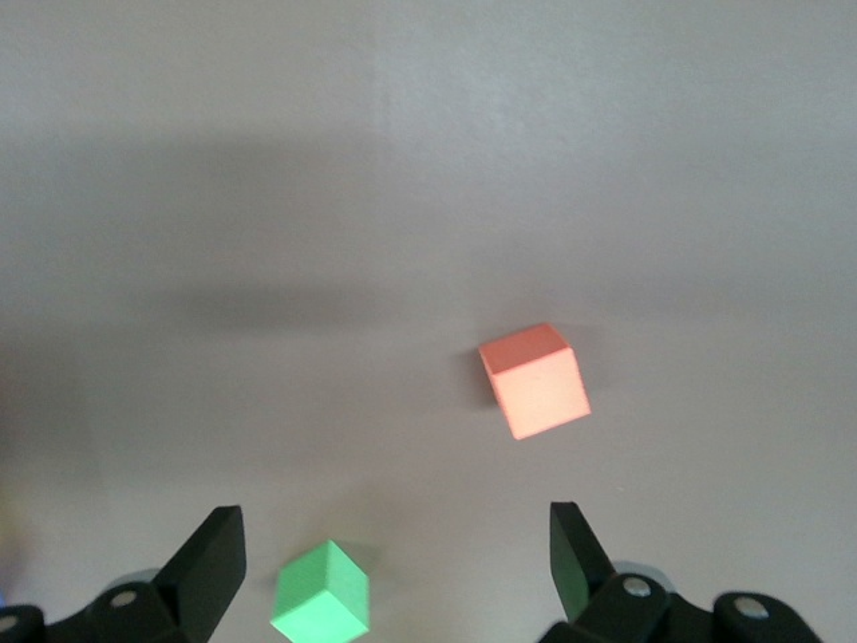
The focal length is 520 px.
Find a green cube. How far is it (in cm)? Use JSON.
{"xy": [323, 591], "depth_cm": 43.7}
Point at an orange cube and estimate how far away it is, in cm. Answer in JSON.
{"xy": [536, 381], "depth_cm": 38.9}
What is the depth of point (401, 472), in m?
0.47
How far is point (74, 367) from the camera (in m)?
0.40
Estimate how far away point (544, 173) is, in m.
0.39
